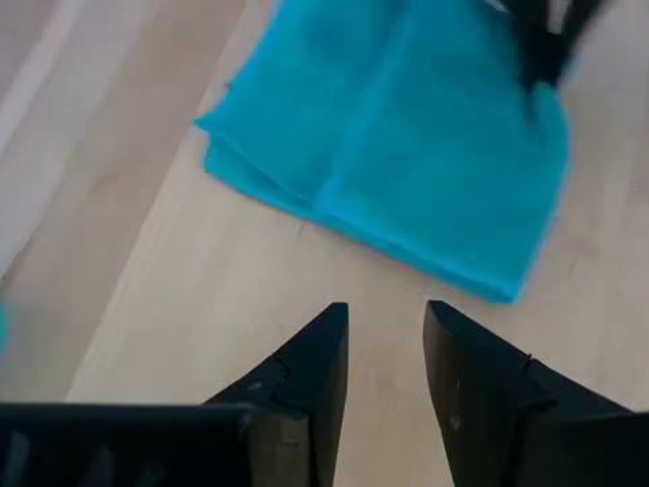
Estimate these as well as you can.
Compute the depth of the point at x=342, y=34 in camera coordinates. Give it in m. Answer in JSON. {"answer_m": 0.247}
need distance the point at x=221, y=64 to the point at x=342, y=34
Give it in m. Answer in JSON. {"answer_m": 0.070}
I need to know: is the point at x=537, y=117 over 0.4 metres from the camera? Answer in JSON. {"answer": false}
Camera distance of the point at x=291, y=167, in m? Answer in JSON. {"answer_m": 0.230}
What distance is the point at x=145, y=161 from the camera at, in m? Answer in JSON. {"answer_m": 0.231}
